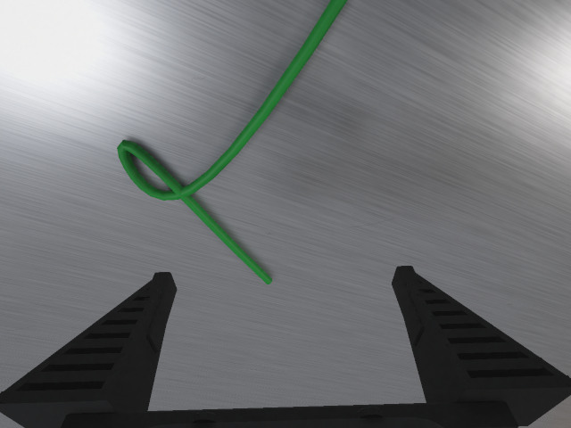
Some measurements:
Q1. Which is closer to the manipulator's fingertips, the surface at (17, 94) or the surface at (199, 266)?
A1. The surface at (199, 266).

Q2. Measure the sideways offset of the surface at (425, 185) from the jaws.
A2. Right 73 mm.

